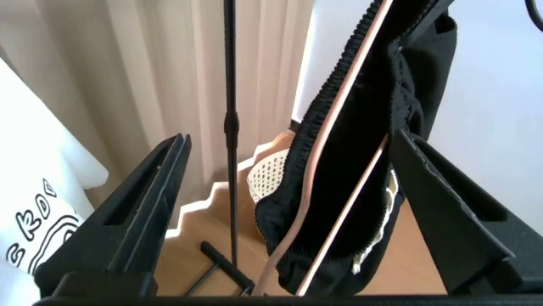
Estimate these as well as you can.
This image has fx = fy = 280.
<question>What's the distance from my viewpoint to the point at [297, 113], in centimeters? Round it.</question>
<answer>about 149 centimeters</answer>
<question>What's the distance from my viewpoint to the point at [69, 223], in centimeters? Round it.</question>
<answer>about 43 centimeters</answer>
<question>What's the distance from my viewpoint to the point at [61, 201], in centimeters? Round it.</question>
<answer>about 42 centimeters</answer>
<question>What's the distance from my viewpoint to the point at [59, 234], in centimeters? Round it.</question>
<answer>about 41 centimeters</answer>
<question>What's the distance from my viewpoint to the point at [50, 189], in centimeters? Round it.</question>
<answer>about 40 centimeters</answer>
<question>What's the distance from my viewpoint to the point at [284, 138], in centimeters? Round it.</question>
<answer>about 148 centimeters</answer>
